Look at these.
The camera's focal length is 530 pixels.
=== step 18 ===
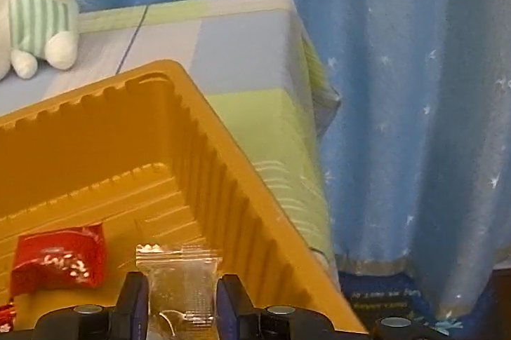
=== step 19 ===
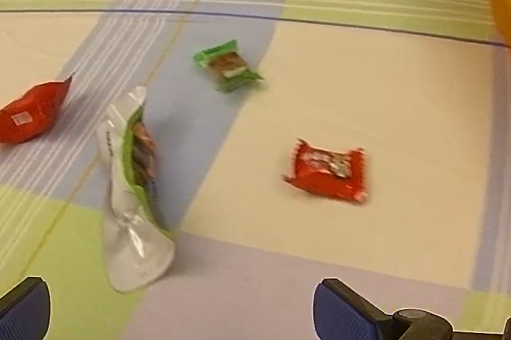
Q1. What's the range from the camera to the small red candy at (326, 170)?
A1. around 24.8 cm

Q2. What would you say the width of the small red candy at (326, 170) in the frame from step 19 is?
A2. around 2.3 cm

